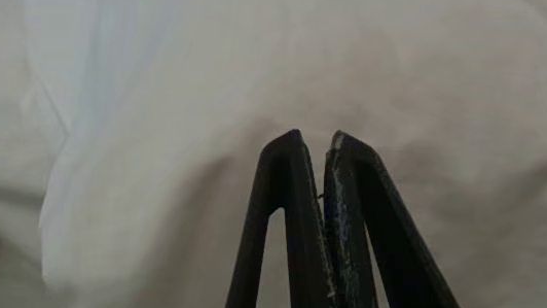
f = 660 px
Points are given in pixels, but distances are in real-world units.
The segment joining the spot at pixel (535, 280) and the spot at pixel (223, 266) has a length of 130 mm.
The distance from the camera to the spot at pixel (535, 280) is 267 mm.
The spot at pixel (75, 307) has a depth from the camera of 204 mm.
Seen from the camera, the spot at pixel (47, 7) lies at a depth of 336 mm.
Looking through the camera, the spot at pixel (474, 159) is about 237 mm away.
